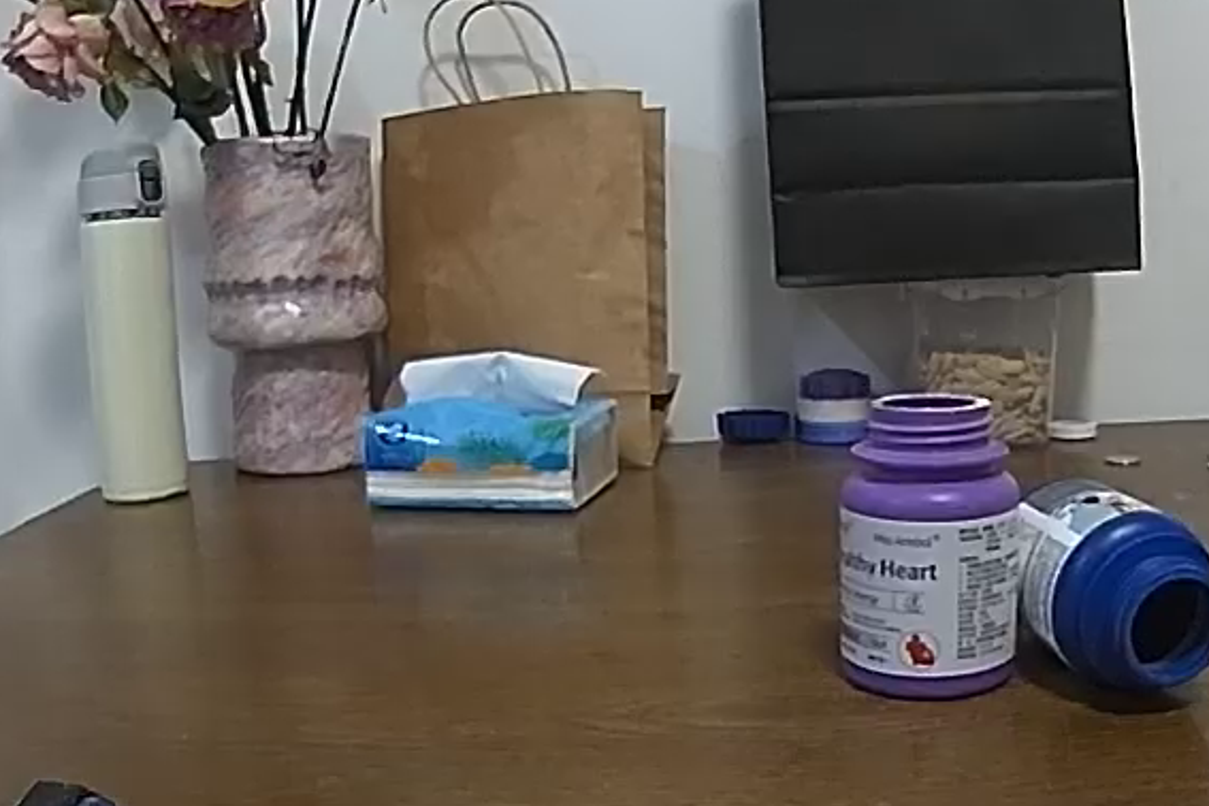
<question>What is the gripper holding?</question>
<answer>No object can be seen held by the gripper.</answer>
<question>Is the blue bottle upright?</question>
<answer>No, it is lying on its side.</answer>
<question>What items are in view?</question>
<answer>Flask, vase with flowers, paper bag, tissue pack, purple and blue bottles, bottle caps, clear container, black panel</answer>
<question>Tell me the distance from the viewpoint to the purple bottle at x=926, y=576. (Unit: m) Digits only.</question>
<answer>0.44</answer>
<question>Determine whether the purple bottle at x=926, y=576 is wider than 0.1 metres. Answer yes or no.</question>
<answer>no</answer>
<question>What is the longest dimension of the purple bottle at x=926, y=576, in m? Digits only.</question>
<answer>0.11</answer>
